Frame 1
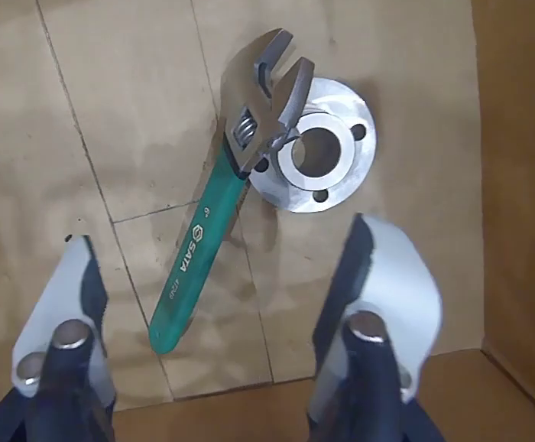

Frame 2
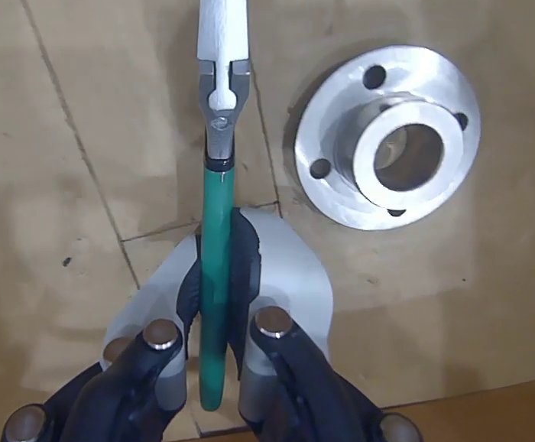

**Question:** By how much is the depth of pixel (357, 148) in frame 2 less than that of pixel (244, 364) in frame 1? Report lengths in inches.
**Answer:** 3.8 inches

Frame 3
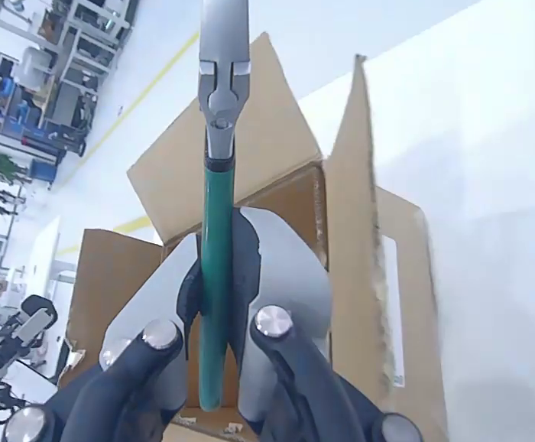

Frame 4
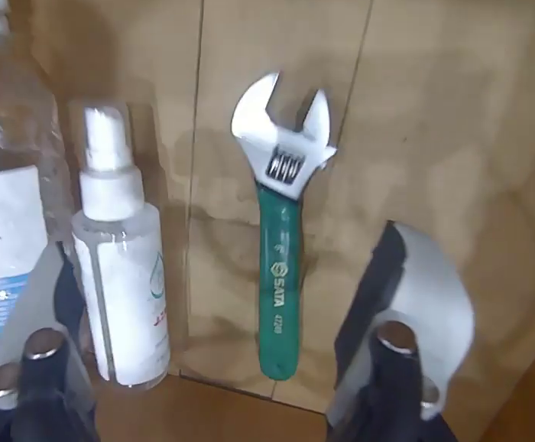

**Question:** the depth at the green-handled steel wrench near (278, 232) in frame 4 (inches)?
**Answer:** 6.3 inches

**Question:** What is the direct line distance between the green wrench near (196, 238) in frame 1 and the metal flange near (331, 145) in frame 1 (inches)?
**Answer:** 2.6 inches

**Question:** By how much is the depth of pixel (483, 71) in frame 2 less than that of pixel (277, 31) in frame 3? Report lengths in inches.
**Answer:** 77.6 inches

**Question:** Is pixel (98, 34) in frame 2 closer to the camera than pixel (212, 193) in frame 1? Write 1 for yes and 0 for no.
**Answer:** 1

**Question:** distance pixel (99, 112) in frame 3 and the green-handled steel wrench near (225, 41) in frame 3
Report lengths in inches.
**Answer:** 210.3 inches

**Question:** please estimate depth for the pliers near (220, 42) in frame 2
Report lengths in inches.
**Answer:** 3.4 inches

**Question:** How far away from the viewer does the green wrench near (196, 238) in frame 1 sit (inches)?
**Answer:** 6.1 inches

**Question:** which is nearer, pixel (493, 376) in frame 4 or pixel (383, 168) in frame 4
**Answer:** pixel (383, 168) in frame 4

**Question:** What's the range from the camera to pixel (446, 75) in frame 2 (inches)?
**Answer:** 4.3 inches

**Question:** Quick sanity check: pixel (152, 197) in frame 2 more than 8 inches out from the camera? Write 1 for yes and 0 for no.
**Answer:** 0

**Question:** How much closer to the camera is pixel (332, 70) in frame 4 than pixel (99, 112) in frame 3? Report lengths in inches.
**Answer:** 180.2 inches

